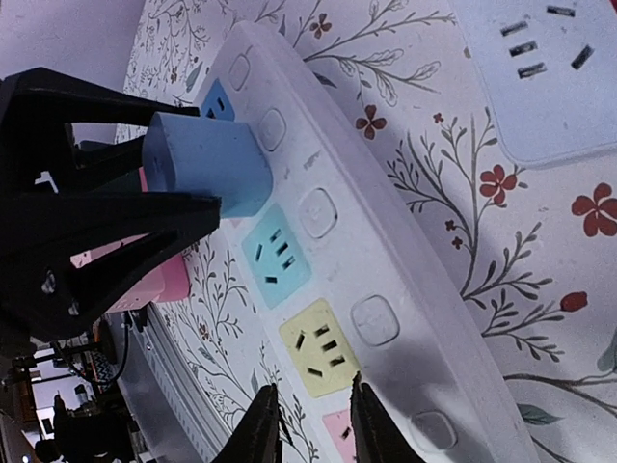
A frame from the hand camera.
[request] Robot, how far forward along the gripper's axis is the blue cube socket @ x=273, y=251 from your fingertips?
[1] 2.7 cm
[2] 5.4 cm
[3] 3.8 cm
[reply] 2
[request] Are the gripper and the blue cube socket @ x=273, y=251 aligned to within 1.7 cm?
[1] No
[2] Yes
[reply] 1
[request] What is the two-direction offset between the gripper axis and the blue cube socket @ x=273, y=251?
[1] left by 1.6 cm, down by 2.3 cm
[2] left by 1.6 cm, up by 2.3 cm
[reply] 2
